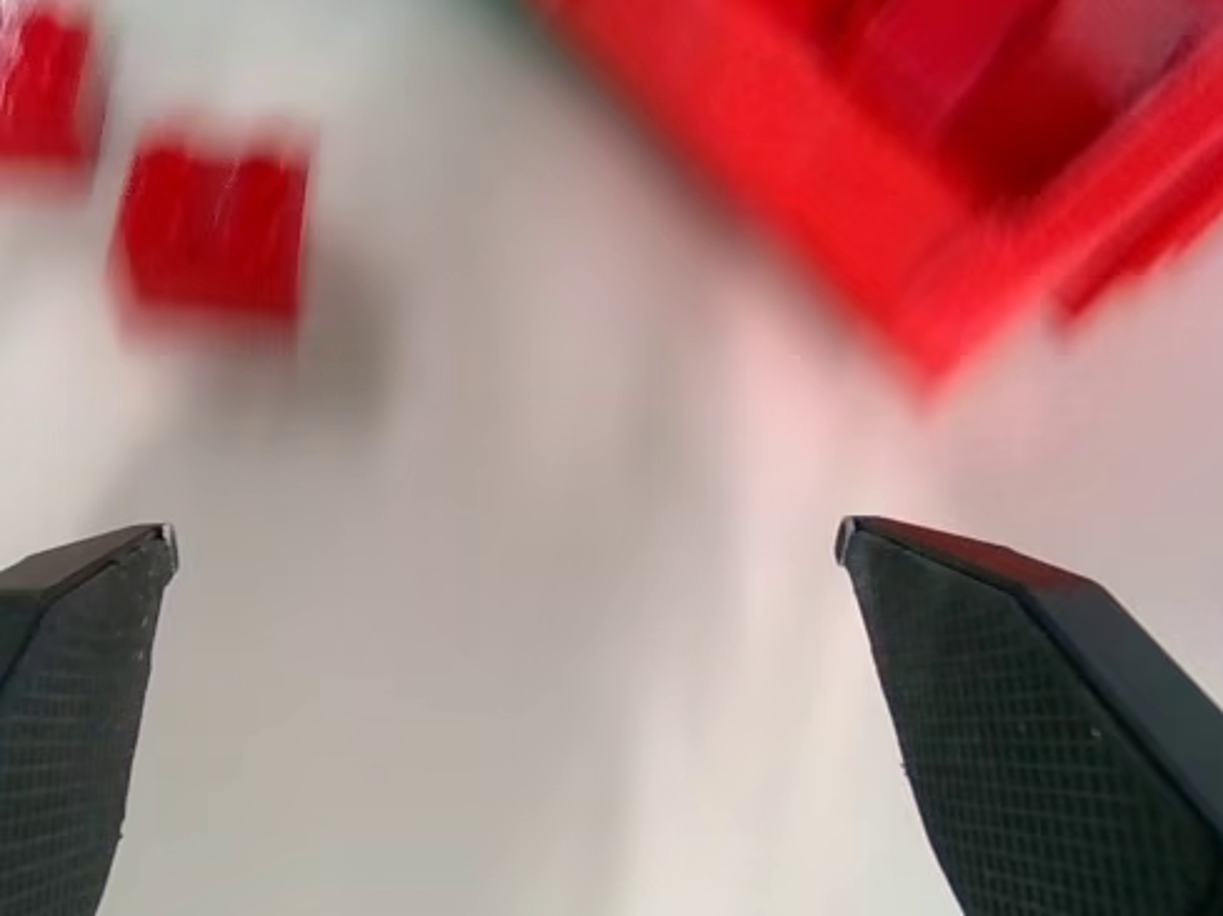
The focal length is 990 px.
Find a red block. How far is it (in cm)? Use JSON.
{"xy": [211, 213], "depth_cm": 17.5}
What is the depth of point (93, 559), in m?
0.083
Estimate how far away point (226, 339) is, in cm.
17.1
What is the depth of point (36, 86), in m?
0.181
